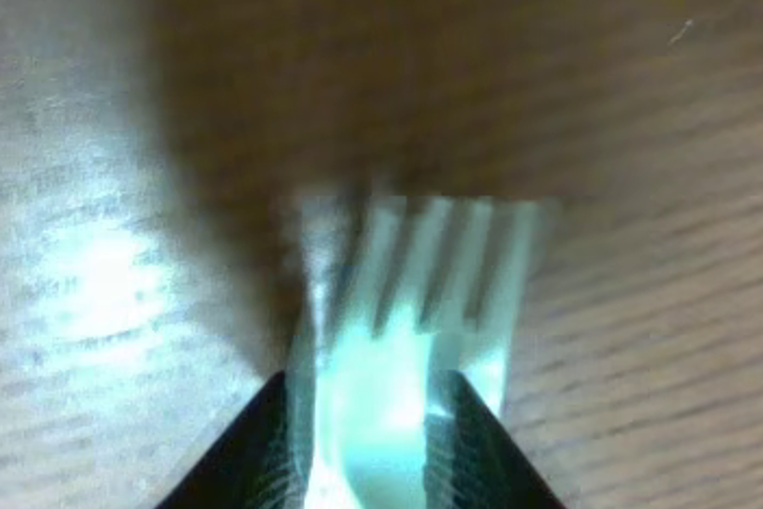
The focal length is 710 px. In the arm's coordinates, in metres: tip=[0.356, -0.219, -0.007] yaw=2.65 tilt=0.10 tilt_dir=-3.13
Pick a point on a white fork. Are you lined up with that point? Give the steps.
White fork: at (442, 257)
Going straight down, the gripper lands at: (361, 407)
Gap right in the image ≈ 0.010 m
Gap up in the image ≈ 0.025 m
Image right, in the arm's axes = (cos(yaw), sin(yaw)) = (cos(2.65), sin(2.65)) = (-0.882, 0.472)
Image up, in the arm's axes = (-sin(yaw), cos(yaw)) = (-0.472, -0.882)
Move = gap right × image right + gap up × image up = 0.010 × (-0.882, 0.472) + 0.025 × (-0.472, -0.882) = (-0.021, -0.017) m
New position = tip + move = (0.356, -0.219) + (-0.021, -0.017) = (0.335, -0.236) m
Length of the move = √((-0.021)² + (-0.017)²) = 0.027 m
Lined up (within 0.02 m)? 0.027 ≥ 0.02, so no
